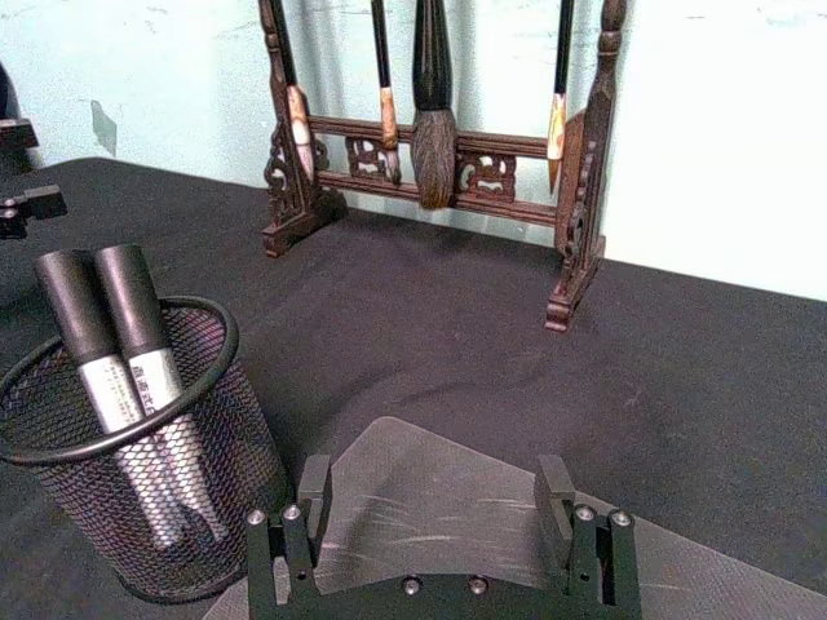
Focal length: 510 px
Measured along its longest side, the black cap @ 67,277 is about 4.3 cm.
The estimated depth of the black cap @ 67,277 from the camera is 19.2 cm.
